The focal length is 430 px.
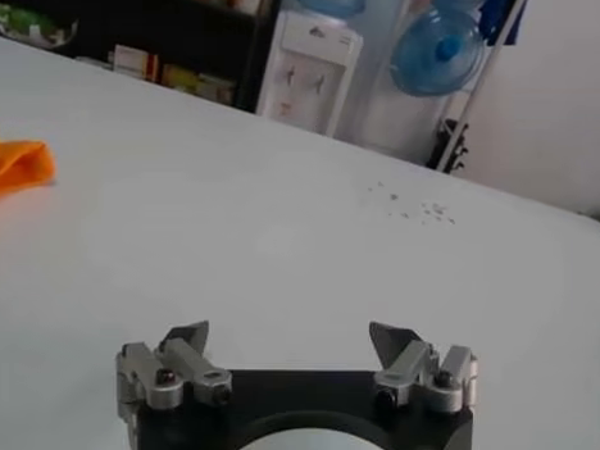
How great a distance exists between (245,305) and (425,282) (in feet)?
0.548

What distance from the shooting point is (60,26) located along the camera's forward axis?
5.813 ft

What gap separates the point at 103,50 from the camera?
5.906 feet

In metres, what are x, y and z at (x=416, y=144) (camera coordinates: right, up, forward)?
(0.500, 0.349, 1.891)

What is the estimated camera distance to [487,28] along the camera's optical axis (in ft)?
4.613

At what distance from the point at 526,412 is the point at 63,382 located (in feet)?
0.875

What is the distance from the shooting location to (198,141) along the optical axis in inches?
19.13

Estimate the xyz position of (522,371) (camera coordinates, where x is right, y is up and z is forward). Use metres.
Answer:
(0.154, -0.102, 0.302)

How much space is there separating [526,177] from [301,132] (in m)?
1.632

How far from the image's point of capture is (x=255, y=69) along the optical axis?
5.549 feet

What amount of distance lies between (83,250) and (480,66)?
1566mm

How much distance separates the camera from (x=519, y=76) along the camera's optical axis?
174.0 cm

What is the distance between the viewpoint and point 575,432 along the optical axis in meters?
0.266

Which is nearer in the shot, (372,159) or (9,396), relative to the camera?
(9,396)

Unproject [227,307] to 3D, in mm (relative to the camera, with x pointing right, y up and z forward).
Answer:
(-47, -53, 270)

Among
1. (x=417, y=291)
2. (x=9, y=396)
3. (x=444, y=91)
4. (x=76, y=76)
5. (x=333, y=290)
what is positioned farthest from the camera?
(x=444, y=91)

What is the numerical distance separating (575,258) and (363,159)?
10.87 inches

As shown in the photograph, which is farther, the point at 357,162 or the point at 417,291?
the point at 357,162

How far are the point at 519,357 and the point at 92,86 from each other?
561mm

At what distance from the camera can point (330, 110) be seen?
1.531 meters

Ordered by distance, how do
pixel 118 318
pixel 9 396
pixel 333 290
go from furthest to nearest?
pixel 333 290
pixel 118 318
pixel 9 396

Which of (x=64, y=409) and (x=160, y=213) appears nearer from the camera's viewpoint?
(x=64, y=409)

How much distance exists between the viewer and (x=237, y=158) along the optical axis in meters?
0.475
